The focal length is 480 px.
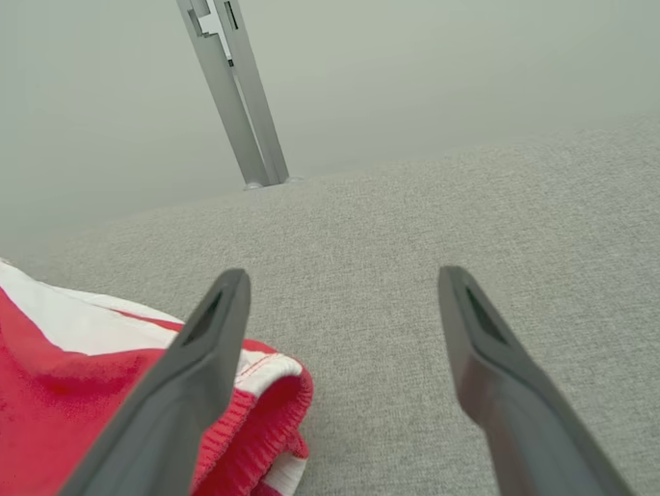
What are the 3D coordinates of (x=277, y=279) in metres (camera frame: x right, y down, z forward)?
(-0.034, 0.020, 0.305)

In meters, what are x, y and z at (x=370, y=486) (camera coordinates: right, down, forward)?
(0.016, 0.094, 0.187)

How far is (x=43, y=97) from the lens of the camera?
2.310ft

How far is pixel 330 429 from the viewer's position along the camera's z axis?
8.24 inches

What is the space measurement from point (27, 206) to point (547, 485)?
0.940m

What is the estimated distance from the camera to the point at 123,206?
2.645 feet

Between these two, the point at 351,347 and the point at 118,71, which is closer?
the point at 351,347

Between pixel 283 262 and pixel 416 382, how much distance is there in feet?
0.433

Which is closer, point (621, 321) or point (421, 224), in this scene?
point (621, 321)

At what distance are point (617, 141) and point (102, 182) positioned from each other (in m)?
0.733

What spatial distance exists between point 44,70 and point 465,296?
786 mm

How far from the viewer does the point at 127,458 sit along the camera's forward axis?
0.208 feet

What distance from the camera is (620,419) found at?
0.617ft

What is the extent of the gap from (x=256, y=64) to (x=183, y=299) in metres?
0.464

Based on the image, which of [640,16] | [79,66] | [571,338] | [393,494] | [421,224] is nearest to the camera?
[393,494]

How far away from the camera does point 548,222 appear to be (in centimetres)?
29.8

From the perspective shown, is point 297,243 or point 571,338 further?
point 297,243

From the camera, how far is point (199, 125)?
2.385ft

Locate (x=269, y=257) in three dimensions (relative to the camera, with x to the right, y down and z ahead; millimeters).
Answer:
(-42, 7, 329)

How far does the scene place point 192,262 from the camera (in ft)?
1.133

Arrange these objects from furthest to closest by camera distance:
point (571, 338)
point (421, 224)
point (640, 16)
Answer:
point (640, 16), point (421, 224), point (571, 338)

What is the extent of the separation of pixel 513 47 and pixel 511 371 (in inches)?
26.71

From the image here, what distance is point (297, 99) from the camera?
69.4 cm
